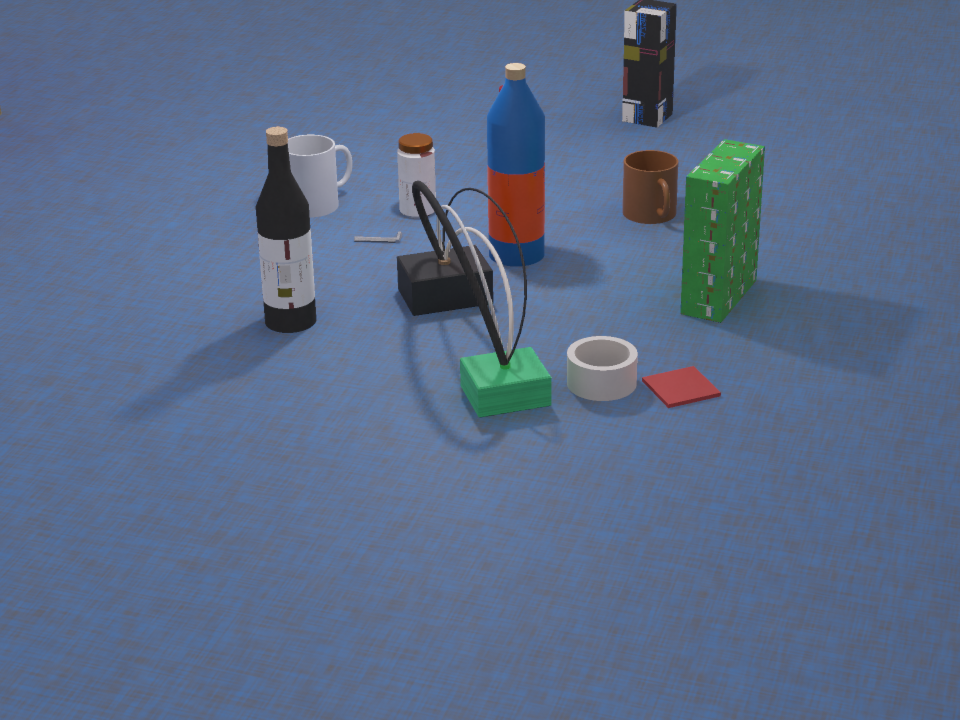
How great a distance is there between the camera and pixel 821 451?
2411 mm

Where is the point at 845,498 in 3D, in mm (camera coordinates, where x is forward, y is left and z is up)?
(2315, -455, -172)

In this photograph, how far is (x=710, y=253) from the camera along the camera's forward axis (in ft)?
8.777

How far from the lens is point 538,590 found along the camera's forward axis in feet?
7.084

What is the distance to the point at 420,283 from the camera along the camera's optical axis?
2.730 metres

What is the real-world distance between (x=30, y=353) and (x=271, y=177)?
434mm

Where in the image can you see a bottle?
(285, 243)

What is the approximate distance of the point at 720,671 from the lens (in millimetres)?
2026

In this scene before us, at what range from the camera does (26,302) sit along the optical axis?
2813 millimetres

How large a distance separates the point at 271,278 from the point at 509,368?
0.396 m

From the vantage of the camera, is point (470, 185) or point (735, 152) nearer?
point (735, 152)

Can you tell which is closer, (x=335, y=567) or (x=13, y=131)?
(x=335, y=567)

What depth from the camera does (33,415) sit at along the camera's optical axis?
252.2 cm

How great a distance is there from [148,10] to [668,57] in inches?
49.14

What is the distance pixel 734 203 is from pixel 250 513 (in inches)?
33.18

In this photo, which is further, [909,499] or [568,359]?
[568,359]

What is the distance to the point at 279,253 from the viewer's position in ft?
8.700

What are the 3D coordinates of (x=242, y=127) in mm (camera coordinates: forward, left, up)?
(3405, 434, 425)

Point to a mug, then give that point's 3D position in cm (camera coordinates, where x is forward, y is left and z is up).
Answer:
(650,186), at (298.6, -27.3, 27.8)
